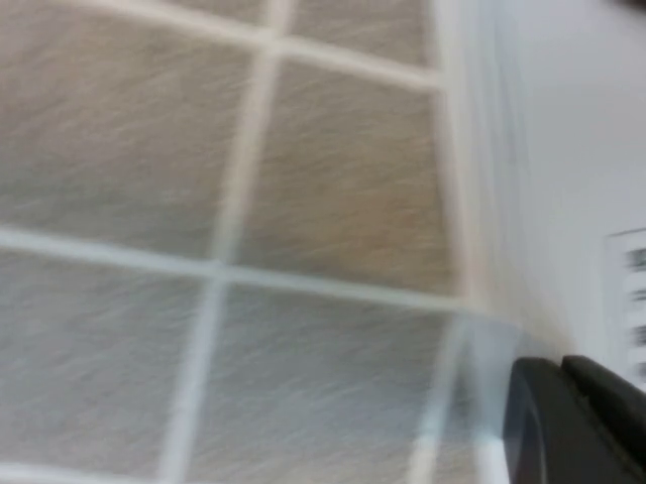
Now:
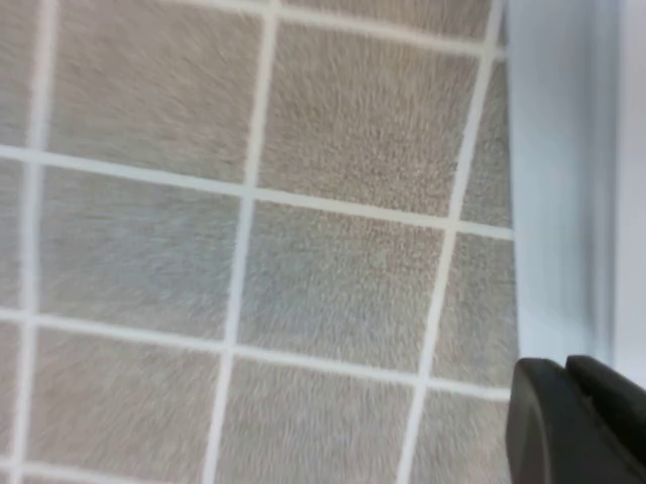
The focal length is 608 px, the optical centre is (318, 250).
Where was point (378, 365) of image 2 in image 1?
[155, 247]
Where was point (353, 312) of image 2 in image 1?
[118, 169]
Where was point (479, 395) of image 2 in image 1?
[294, 287]
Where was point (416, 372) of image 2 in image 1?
[210, 257]
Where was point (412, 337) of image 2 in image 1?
[204, 207]
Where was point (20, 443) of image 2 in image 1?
out of view
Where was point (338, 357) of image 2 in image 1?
[97, 235]
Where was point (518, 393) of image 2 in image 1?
on the gripper
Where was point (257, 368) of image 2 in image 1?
out of view
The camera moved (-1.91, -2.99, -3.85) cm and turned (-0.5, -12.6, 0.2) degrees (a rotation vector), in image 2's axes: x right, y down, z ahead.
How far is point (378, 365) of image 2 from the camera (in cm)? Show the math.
Same point in image 1: (155, 247)
Lens distortion: small
Corrected for the turn = (155, 247) rotated by (0.5, 12.6, -0.2) degrees = (292, 242)
Parallax in y = 242 − 365 = -123 px
Pixels from centre = 242 − 250 = -8 px
Depth = (focal length × move down − pixels from centre × move ahead) / parallax = (608 × (-2.99) − (-8) × (-3.85)) / (-123) = (-1817.92 − 30.8) / (-123) = -1848.72 / (-123) = 15.0 cm
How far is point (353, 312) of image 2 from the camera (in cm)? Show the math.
Same point in image 1: (118, 169)
Lens distortion: small
Corrected for the turn = (118, 169) rotated by (0.5, 12.6, -0.2) degrees = (258, 168)
Parallax in y = 168 − 312 = -144 px
Pixels from centre = 168 − 250 = -82 px
Depth = (focal length × move down − pixels from centre × move ahead) / parallax = (608 × (-2.99) − (-82) × (-3.85)) / (-144) = (-1817.92 − 315.7) / (-144) = -2133.62 / (-144) = 14.8 cm
